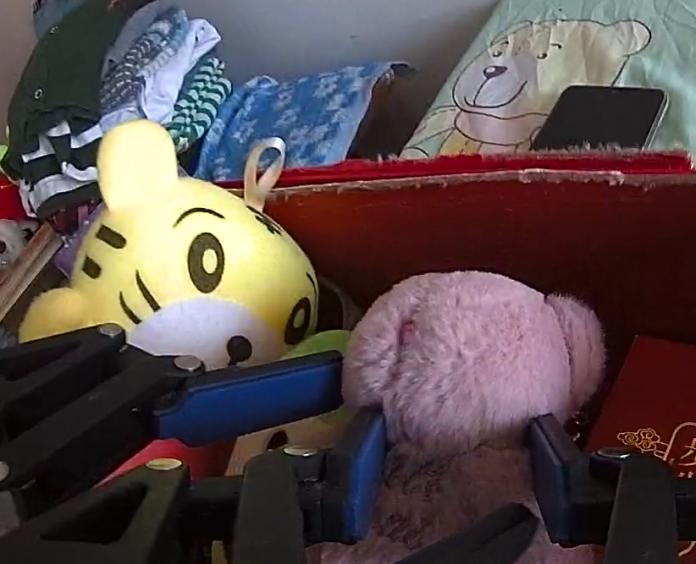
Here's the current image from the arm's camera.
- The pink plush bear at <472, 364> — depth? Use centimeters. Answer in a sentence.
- The distance from the camera to the pink plush bear at <472, 364> is 13.1cm.
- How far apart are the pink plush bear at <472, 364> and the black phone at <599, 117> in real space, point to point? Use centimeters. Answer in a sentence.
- The black phone at <599, 117> lies at a distance from the pink plush bear at <472, 364> of about 28.2cm.
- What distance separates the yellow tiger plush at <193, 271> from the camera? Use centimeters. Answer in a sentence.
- The distance between the lens and the yellow tiger plush at <193, 271> is 22.3cm.
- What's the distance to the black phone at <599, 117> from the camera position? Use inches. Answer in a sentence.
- The camera sees the black phone at <599, 117> at a depth of 13.9in.
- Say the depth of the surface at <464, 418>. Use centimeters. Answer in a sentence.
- Along the camera's viewing axis, the surface at <464, 418> is 12.9cm out.
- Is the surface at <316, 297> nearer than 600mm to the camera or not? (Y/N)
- Y
